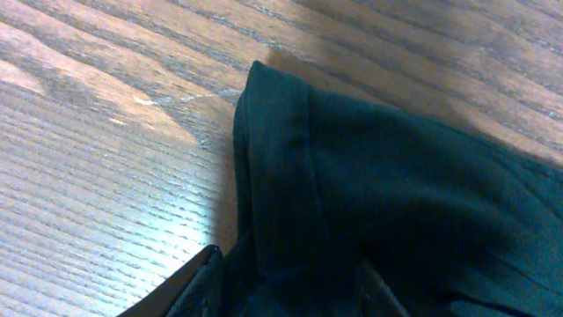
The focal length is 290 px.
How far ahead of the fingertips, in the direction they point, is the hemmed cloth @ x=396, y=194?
1.9 cm ahead.
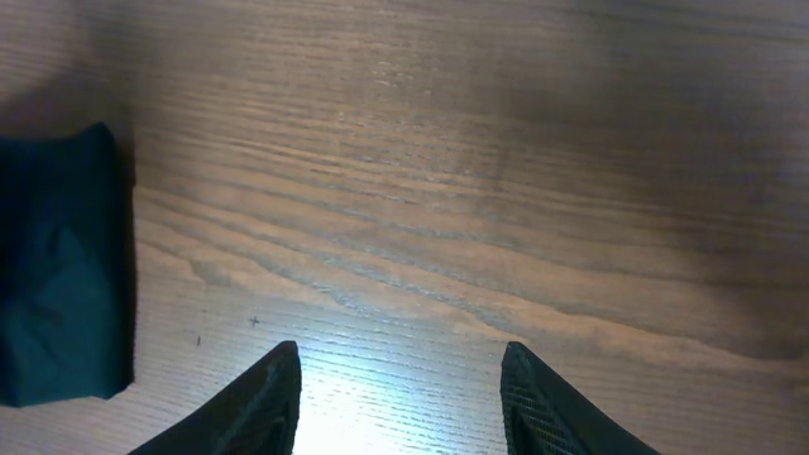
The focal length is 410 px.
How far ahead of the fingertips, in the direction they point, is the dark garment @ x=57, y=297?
14.0 cm ahead.
